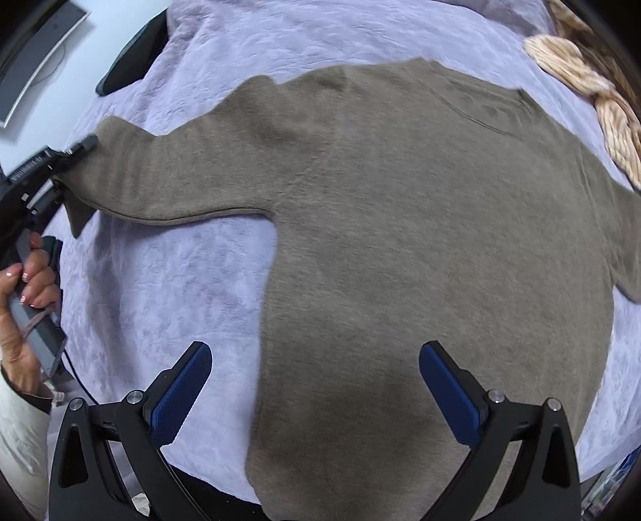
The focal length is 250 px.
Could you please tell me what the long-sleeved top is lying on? It is lying on a pale lilac, fluffy-looking cover.
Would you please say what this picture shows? An olive-brown long-sleeved top is spread out on a pale lilac cover, with a black gripper in front and a person's hand holding another black device at the left.
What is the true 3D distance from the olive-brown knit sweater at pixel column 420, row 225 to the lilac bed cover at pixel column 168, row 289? Roughly 244 mm in a straight line.
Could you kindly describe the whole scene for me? A plain olive-brown top is spread out on a soft, pale lilac cover, and two black gripper jaws with dark blue pads reach in from the bottom. At the left, a hand holds a black gripping device whose tip is at the end of one sleeve. Some cream, rope-like or striped material is at the upper right, and a dark object with a grey panel is at the upper left.
